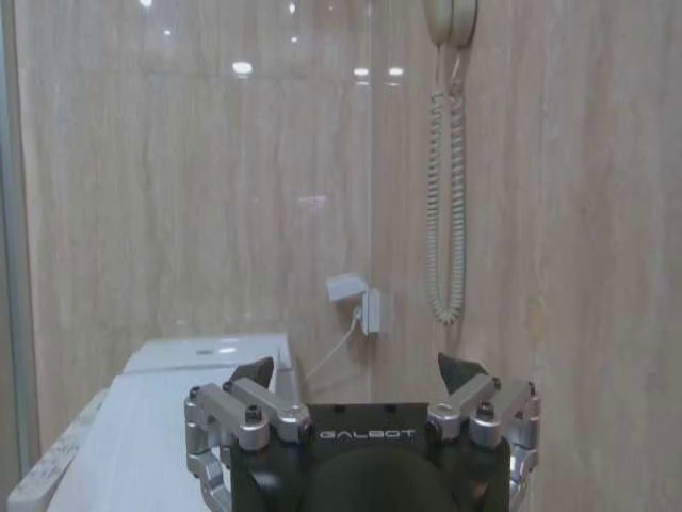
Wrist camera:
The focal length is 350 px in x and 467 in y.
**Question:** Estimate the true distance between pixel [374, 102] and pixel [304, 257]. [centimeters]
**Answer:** 40.4 centimeters

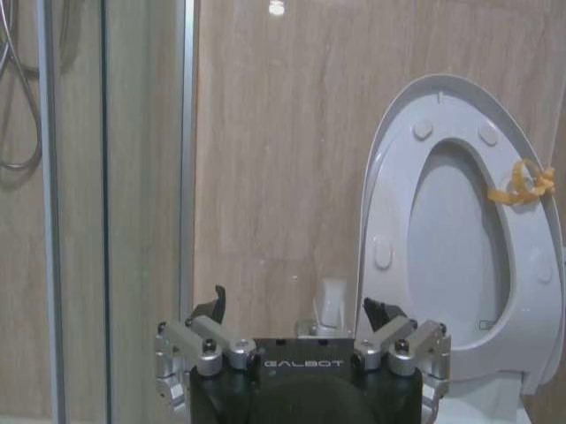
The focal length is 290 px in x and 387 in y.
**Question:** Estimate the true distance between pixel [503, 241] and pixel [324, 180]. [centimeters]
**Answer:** 41.2 centimeters

